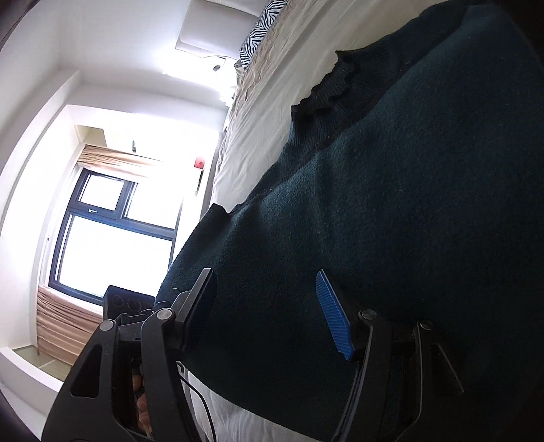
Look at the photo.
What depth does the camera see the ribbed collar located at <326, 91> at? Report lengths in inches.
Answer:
approximately 6.4 inches
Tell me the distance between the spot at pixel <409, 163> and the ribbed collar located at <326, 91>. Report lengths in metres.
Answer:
approximately 0.118 metres
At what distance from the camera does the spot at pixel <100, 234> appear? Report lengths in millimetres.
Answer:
approximately 1996 millimetres
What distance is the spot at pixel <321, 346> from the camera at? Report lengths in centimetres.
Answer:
approximately 10.2 centimetres
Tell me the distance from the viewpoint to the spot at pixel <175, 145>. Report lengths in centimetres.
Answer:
approximately 214.3 centimetres
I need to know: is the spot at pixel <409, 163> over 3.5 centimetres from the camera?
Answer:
yes
